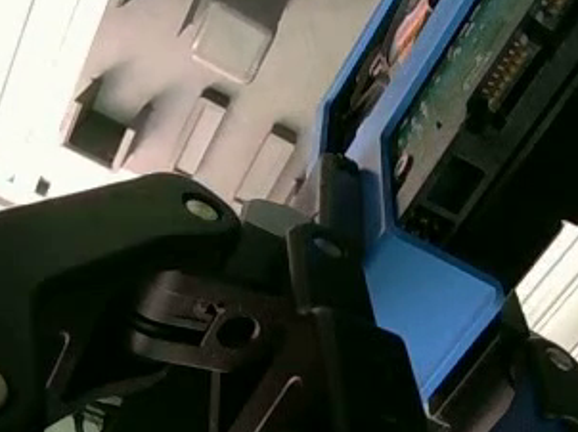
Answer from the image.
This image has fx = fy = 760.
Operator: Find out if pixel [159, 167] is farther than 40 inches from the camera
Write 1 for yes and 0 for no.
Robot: 0
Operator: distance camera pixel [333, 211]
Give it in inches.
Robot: 5.4 inches
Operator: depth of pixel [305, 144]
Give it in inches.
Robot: 19.2 inches
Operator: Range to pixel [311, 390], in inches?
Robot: 3.5 inches
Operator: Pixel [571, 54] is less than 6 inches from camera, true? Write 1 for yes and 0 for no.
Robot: 1
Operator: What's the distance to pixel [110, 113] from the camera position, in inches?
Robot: 19.4 inches
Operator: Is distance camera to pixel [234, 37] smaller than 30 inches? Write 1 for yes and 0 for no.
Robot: 1
